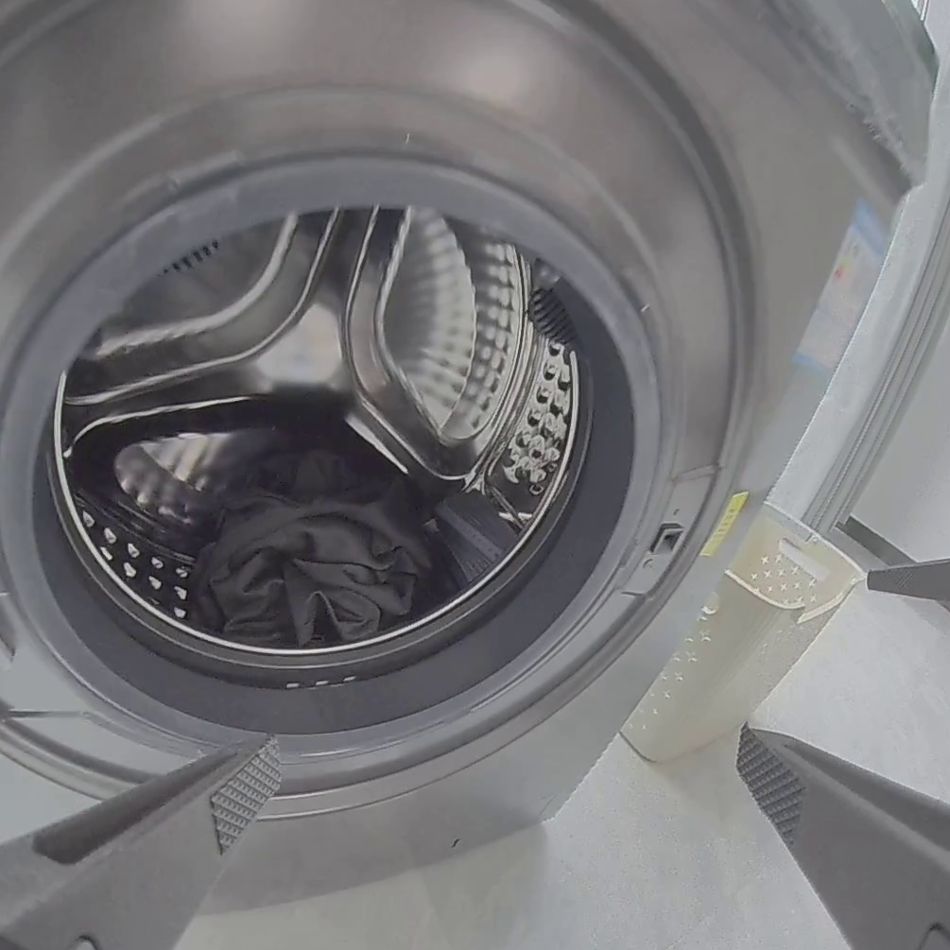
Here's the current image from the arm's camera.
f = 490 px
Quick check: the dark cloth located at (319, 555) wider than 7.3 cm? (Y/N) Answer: Y
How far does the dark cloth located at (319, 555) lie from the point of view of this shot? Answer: That's 35.0 cm.
